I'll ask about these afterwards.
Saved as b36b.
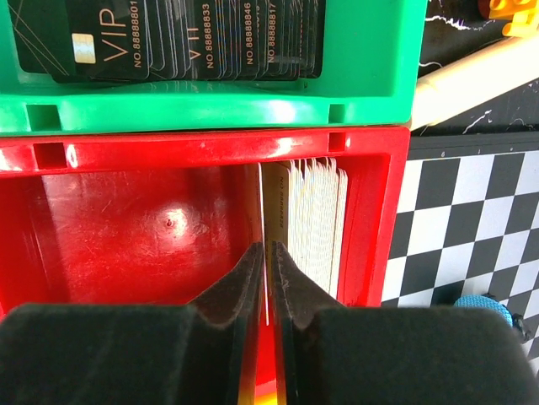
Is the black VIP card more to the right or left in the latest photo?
Left
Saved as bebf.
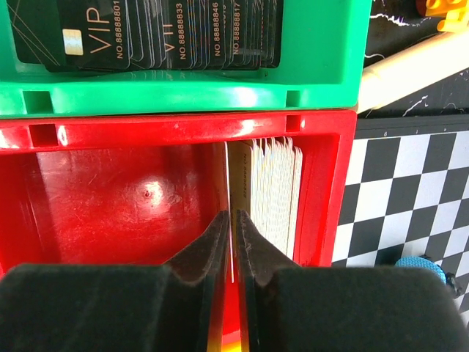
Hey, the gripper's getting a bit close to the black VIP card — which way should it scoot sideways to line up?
Left
